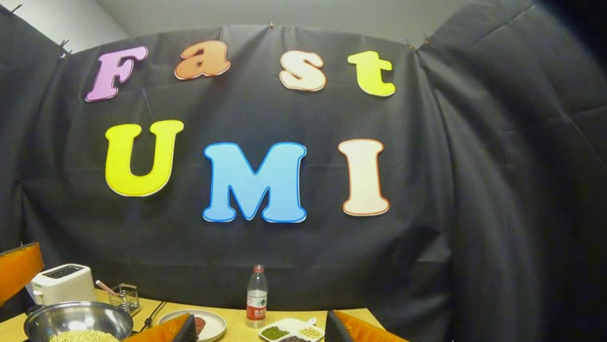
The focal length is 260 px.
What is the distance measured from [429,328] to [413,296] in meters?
0.18

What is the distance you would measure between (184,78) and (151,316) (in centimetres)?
100.3

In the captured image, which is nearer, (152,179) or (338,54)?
(152,179)

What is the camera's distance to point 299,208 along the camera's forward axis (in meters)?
0.84

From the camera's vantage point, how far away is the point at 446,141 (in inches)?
33.54

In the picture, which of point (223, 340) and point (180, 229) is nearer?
point (223, 340)

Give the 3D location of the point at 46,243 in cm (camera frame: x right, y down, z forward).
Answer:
(-104.1, 28.3, 60.3)

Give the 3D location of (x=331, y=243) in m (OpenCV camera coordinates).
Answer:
(0.100, 0.268, 0.816)

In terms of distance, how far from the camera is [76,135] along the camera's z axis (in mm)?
746

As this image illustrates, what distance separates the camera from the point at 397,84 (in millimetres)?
979

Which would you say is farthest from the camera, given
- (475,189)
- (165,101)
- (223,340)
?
(165,101)

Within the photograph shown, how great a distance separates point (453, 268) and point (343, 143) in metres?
0.62

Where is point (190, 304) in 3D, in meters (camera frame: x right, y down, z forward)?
(-0.386, 0.525, 0.718)

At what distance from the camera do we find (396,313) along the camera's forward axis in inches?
29.95

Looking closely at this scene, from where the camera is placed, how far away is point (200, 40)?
3.162ft

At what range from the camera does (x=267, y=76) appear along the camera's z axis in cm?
94.1

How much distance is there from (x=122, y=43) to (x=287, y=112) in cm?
97.3

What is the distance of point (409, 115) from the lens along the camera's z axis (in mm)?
942

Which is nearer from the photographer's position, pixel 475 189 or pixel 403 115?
pixel 475 189

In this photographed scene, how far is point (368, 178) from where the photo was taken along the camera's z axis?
86.9 cm

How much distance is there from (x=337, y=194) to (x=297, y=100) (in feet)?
1.37

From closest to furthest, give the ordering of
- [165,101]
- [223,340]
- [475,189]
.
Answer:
[223,340] → [475,189] → [165,101]

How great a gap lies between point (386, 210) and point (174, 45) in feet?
3.90
